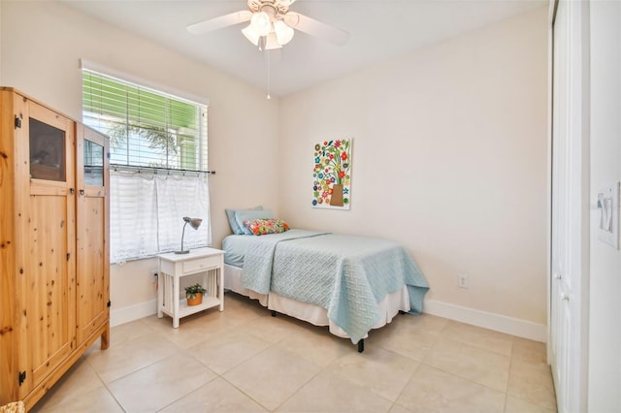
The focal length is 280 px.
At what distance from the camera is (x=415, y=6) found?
7.13ft

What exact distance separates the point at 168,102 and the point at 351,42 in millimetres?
1943

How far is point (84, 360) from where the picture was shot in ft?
6.25

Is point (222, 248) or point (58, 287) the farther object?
point (222, 248)

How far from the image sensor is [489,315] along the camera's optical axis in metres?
2.44

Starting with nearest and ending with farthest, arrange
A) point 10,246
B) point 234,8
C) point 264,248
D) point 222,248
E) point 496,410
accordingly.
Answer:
1. point 10,246
2. point 496,410
3. point 234,8
4. point 264,248
5. point 222,248

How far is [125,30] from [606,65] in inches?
129

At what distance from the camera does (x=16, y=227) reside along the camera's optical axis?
124cm

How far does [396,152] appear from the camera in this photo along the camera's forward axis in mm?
2969

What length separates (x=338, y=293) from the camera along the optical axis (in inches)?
81.5

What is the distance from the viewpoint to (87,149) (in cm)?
184

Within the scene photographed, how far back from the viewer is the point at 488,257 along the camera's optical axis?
245cm

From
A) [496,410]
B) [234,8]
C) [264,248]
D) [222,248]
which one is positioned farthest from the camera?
[222,248]

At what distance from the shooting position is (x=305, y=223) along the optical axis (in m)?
3.82

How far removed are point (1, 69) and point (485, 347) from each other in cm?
397

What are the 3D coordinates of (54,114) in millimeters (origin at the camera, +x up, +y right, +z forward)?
(491, -1369, 1493)

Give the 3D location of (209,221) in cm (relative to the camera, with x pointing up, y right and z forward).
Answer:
(-17, -115, 318)

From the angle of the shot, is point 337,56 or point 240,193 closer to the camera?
point 337,56

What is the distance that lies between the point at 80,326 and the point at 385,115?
10.2ft

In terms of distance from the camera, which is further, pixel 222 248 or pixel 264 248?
pixel 222 248

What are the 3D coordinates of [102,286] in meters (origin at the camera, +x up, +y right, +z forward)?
(-0.57, -1.49, 2.00)

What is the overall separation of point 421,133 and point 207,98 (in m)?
2.37

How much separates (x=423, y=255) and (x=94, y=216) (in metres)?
2.79
